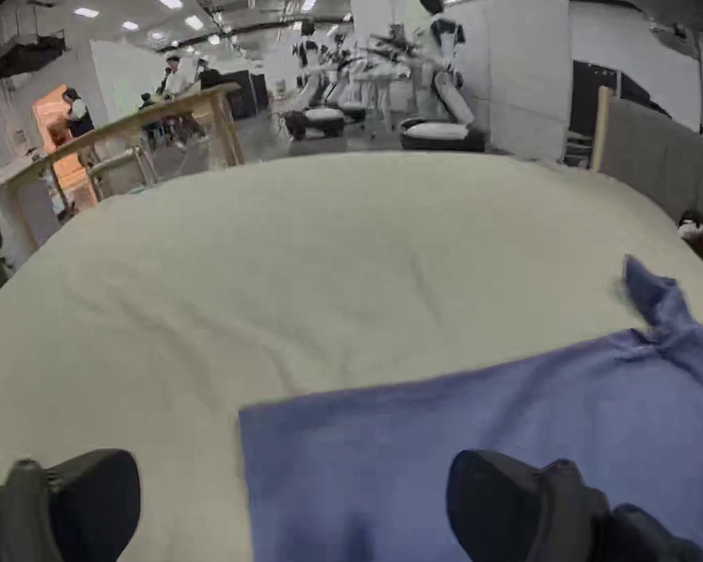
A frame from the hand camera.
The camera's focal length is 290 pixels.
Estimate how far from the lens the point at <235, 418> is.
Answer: about 17.9 cm
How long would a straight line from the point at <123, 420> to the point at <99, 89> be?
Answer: about 708.2 cm
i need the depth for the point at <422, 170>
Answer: about 66.8 cm
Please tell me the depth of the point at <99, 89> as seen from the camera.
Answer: about 358.5 cm
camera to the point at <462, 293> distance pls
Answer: about 29.5 cm
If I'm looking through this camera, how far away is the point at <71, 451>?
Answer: about 13.0 cm
